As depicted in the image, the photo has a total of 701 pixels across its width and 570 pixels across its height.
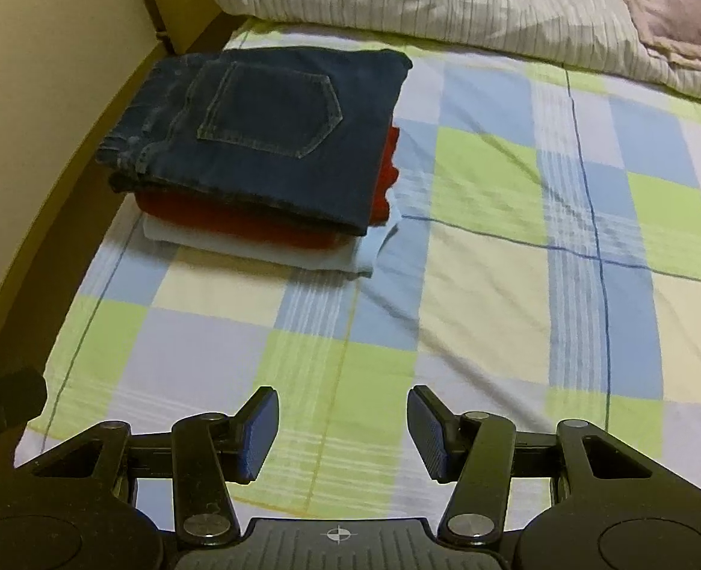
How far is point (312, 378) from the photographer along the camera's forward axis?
41.5 centimetres

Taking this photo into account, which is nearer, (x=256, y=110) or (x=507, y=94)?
(x=256, y=110)

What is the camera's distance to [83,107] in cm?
131.7

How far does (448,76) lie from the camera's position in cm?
61.4

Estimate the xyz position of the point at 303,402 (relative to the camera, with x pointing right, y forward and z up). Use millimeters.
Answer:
(-43, 404, -108)

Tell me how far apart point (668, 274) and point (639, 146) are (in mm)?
223

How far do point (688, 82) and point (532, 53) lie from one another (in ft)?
1.087

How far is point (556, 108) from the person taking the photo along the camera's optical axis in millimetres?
595

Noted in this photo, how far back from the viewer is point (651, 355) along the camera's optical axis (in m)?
0.431

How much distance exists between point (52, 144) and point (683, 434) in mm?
1749

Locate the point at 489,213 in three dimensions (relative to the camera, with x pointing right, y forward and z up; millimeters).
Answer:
(165, 512, 85)

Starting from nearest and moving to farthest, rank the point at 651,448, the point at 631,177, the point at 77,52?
the point at 651,448 < the point at 631,177 < the point at 77,52

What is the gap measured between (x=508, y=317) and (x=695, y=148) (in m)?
0.521

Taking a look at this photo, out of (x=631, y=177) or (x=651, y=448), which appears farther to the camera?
(x=631, y=177)

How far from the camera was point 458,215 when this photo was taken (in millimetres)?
508

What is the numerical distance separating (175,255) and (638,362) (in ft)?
1.765

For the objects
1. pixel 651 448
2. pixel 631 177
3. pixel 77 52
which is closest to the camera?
pixel 651 448

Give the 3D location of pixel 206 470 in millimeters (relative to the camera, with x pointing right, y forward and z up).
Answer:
(-25, 71, -32)

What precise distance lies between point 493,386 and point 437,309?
0.096 metres

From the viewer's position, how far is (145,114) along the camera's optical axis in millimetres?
424

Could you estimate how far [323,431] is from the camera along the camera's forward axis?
1.281ft

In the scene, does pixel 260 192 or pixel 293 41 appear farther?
pixel 293 41

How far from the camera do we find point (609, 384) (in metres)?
0.411
